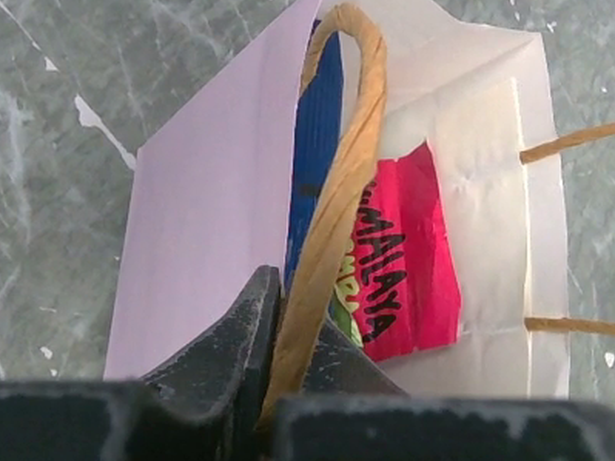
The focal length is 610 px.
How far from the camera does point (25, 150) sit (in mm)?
336

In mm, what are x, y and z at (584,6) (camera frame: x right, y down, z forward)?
(237, -191, 505)

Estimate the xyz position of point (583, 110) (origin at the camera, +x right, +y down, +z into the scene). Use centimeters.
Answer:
(22.0, -9.6, 47.5)

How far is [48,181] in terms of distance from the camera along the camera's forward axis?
33.6 centimetres

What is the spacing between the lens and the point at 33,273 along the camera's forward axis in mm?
323

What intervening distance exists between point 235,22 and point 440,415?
1.283ft

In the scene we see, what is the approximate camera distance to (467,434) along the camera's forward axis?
39 millimetres

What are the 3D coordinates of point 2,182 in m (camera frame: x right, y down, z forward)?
(-0.167, -0.026, 0.329)

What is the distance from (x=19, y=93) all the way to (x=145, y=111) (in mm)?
71

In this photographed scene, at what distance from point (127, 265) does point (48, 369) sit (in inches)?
2.60

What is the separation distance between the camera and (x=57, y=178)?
13.32 inches

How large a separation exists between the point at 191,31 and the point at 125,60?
4.8cm

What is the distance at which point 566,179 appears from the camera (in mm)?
452

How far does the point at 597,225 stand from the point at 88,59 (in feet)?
1.23

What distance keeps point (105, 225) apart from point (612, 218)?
0.37 meters

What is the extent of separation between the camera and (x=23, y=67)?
1.135ft

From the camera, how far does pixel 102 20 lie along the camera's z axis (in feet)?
1.21

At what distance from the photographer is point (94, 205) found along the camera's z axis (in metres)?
0.34
